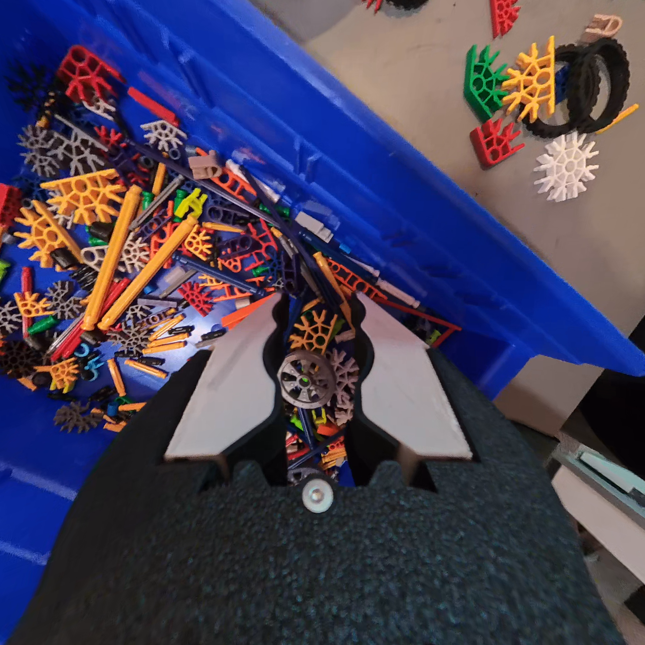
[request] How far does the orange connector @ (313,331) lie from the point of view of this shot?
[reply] about 16.9 cm
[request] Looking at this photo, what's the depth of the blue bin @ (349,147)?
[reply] about 7.7 cm
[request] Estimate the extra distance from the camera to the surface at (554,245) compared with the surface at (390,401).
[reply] about 11.0 cm
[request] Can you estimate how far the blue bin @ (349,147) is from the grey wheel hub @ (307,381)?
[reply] about 12.8 cm
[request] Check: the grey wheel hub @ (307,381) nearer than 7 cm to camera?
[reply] no
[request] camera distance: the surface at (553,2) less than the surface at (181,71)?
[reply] no
